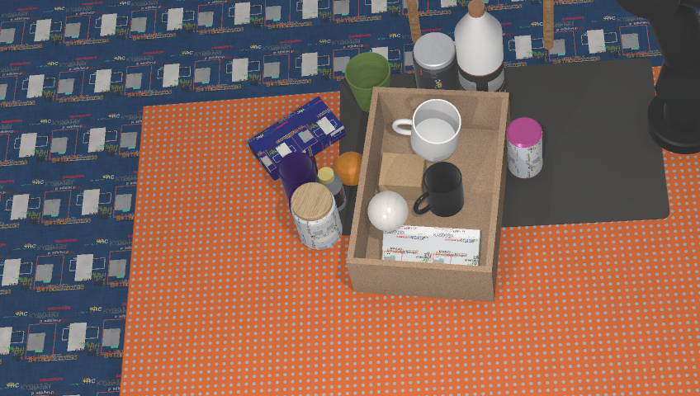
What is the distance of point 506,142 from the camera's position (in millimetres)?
2593

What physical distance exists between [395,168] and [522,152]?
244 millimetres

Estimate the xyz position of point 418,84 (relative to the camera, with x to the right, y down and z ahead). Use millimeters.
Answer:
(135, -223, 2696)

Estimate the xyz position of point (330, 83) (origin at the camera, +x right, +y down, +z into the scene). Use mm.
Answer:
(-56, -329, 3947)

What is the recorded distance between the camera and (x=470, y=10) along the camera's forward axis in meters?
2.458

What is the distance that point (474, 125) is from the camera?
2686 mm

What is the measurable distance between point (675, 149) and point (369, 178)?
0.584 m

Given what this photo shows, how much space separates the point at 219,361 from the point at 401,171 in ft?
1.622

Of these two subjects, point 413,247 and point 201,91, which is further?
point 201,91

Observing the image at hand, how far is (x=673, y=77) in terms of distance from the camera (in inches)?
95.58

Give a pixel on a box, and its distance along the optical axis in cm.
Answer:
[403, 175], 260.0 cm

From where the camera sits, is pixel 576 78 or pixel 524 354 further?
pixel 576 78

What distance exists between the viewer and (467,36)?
8.197 feet

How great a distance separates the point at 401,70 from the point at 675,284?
160.7 cm

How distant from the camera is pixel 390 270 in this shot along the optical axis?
245.5 cm

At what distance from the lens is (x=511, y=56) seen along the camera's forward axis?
3.913m

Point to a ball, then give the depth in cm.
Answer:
(387, 210), 246.9 cm

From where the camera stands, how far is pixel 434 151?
8.396 ft

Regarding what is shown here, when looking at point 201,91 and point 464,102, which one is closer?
point 464,102
